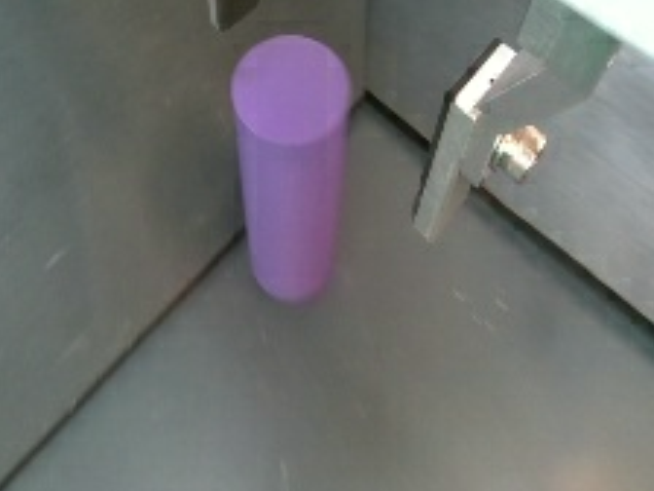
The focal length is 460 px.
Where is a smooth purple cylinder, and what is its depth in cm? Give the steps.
Position in the image: (293, 94)
Edges: (240, 168), (343, 168)
Span in pixels = 343 - 240 = 103 px
True span ≈ 4.5 cm
Depth = focal length × true span / span in pixels = 460 × 4.5 / 103 = 20.1 cm
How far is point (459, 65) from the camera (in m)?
0.292
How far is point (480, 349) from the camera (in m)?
0.248
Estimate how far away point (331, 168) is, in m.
0.201
